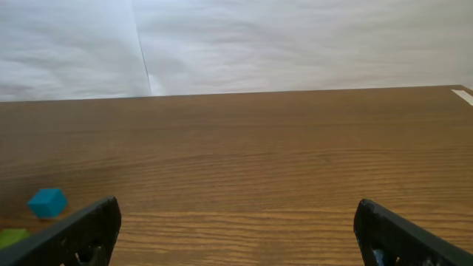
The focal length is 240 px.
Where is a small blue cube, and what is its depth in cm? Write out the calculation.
Pixel: (48, 202)
Edges: (38, 192), (59, 213)
Apparent span = √((59 - 38)² + (213 - 192)²) = 30 px
Physical span ≈ 4.0 cm
Depth = focal length · physical span / apparent span = 240 · 4.0 / 30 = 32.0 cm
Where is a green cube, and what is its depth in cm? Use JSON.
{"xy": [13, 235], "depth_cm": 26.7}
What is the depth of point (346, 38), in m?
0.555
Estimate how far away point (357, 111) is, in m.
0.518
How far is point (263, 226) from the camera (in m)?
0.289
